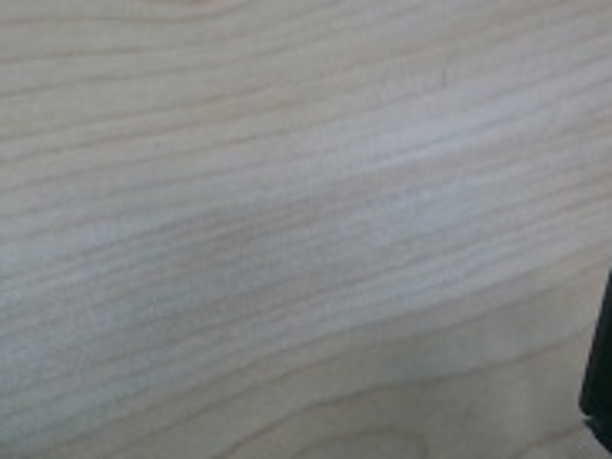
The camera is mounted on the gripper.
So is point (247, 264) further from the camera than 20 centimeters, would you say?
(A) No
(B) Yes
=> (A)
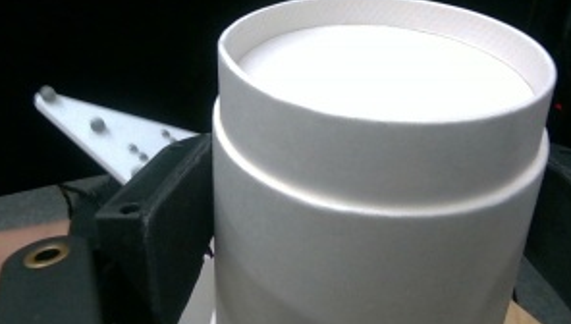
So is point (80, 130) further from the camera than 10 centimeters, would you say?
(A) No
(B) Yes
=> (B)
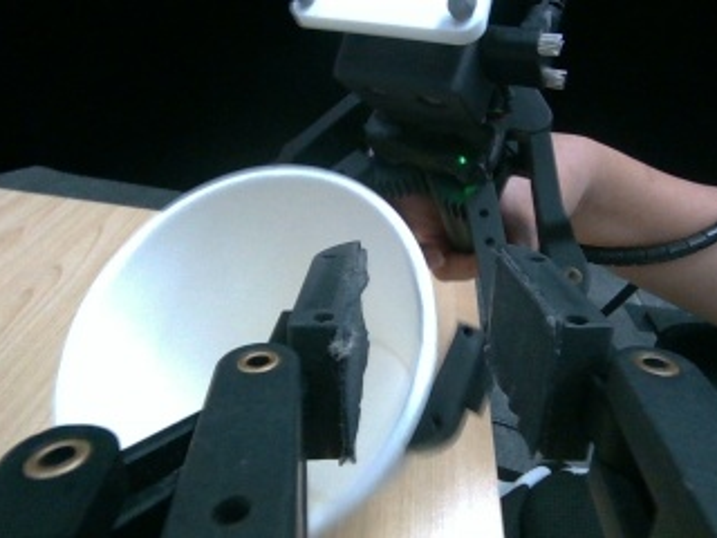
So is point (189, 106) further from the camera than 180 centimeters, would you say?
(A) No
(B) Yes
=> (A)
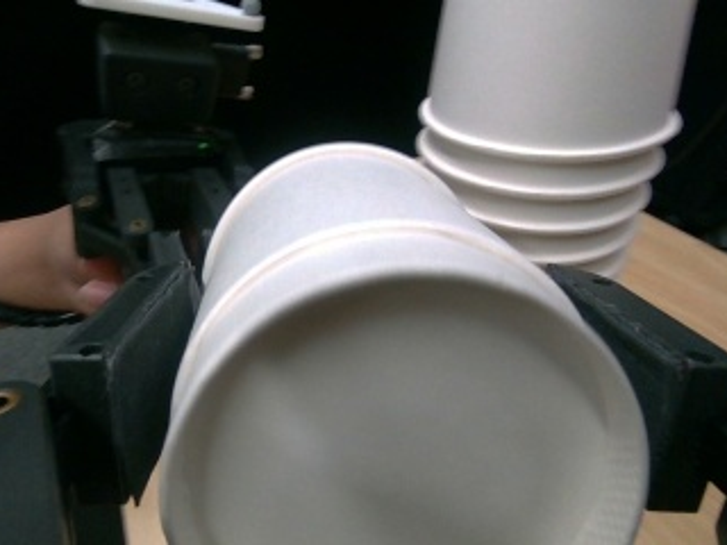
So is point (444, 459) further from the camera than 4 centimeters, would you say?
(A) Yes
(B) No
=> (A)
